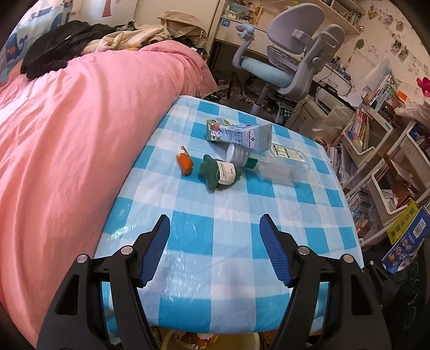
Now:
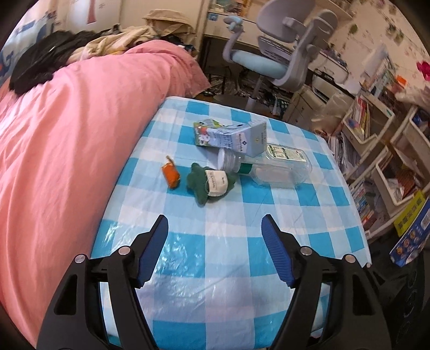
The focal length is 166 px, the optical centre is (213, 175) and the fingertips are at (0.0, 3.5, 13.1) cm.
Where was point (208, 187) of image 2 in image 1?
[219, 175]
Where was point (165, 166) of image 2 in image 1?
[180, 155]
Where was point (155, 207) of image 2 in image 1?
[169, 190]
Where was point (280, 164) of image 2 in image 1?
[281, 163]
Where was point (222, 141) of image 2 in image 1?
[233, 137]
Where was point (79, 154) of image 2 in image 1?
[101, 135]
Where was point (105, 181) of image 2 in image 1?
[124, 162]
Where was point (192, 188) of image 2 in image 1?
[204, 175]
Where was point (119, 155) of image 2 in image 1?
[138, 140]
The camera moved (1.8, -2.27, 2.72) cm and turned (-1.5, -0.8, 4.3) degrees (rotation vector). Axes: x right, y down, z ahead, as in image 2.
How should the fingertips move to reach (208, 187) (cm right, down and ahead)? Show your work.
Match in image 1: (219, 175)
Lens distortion: small
With the camera's turn undone = (219, 175) rotated by (1.5, 0.8, -4.3) degrees = (221, 170)
Disparity in y = 170 − 187 = -17 px
Pixels from centre = 170 − 175 = -5 px
Depth = (focal length × move down − pixels from centre × move ahead) / disparity = (166 × (-2.27) − (-5) × 2.72) / (-17) = (-376.82 − (-13.6)) / (-17) = -363.22 / (-17) = 21.4 cm
Right of the camera = (x − centre x) × depth / focal length = (208 − 213) × 21.4 / 166 = -0.6 cm
Down from the camera = (y − centre y) × depth / focal length = (187 − 175) × 21.4 / 166 = 1.5 cm
Offset = (right, down, depth) − fingertips = (-0.6, 1.5, 21.4) − (0.0, 3.5, 13.1) = (-0.6, -2.0, 8.3) cm
Between the fingers? no
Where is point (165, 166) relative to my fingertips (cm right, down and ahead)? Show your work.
Match in image 1: (180, 155)
Lens distortion: small
With the camera's turn undone = (180, 155) rotated by (1.5, 0.8, -4.3) degrees = (181, 153)
Disparity in x = 181 − 165 = 16 px
Pixels from centre = 181 − 213 = -32 px
Depth = (focal length × move right − pixels from centre × move ahead) / disparity = (166 × 1.8 − (-32) × 2.72) / 16 = (298.8 − (-87.04)) / 16 = 385.84 / 16 = 24.1 cm
Right of the camera ≈ -7.2 cm
Down from the camera ≈ -1.3 cm
Offset = (right, down, depth) − fingertips = (-7.2, -1.3, 24.1) − (0.0, 3.5, 13.1) = (-7.2, -4.8, 11.0) cm
Between the fingers? no
